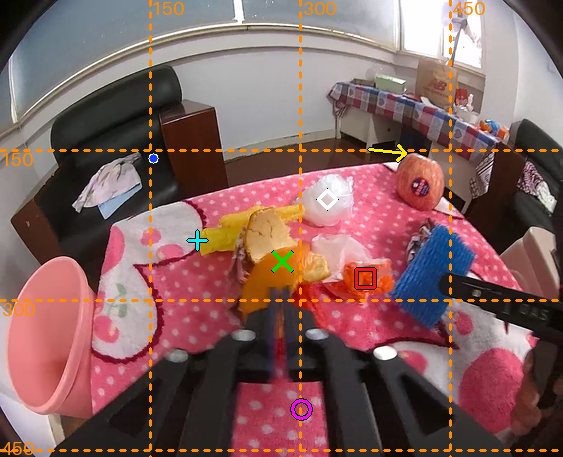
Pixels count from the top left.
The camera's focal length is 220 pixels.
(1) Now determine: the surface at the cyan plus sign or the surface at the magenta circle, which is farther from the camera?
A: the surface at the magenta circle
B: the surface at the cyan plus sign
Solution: B: the surface at the cyan plus sign
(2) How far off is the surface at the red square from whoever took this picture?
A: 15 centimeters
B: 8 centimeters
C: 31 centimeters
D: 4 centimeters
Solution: A: 15 centimeters
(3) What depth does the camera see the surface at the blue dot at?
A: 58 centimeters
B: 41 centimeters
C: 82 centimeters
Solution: C: 82 centimeters
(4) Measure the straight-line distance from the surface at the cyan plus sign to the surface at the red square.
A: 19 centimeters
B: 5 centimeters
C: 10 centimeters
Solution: A: 19 centimeters
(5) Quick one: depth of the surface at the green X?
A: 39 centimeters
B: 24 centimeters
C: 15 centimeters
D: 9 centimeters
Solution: C: 15 centimeters
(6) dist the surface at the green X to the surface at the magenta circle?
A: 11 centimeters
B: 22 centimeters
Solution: A: 11 centimeters
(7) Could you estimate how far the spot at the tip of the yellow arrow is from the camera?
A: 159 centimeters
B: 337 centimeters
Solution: A: 159 centimeters
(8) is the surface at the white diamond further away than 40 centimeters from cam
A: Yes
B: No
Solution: B: No
